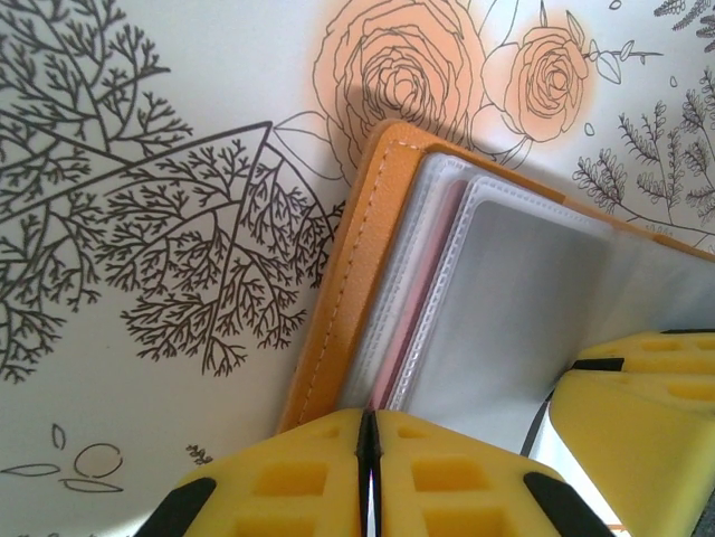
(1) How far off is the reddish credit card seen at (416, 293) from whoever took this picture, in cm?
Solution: The reddish credit card seen at (416, 293) sits about 8.9 centimeters away.
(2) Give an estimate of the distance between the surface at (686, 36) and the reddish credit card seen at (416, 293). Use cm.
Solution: It's about 11.5 centimeters.
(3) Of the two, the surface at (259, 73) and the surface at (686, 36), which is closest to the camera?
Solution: the surface at (259, 73)
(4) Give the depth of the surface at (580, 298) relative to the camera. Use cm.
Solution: Its depth is about 12.1 centimeters.
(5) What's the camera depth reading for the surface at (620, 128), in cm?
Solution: The surface at (620, 128) sits about 12.1 centimeters away.
